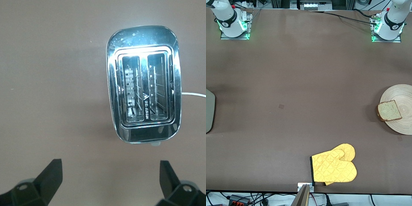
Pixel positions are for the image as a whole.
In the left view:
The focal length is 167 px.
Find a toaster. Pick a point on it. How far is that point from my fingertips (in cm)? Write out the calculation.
Where the fingertips would meet: at (112, 164), depth ≈ 16.4 cm
Toaster: at (143, 100), depth ≈ 35.5 cm
Ahead = object depth - fingertip depth = 35.5 - 16.4 = 19.1 cm
Right of the fingertips ≈ 5.4 cm
Down from the fingertips ≈ -6.6 cm
Distance = sqrt(ahead^2 + right^2 + down^2) = sqrt(19.1^2 + 5.4^2 + (-6.6)^2) = 20.9 cm
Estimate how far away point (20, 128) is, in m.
0.548
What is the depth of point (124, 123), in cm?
36.3
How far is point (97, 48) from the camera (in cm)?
50.9
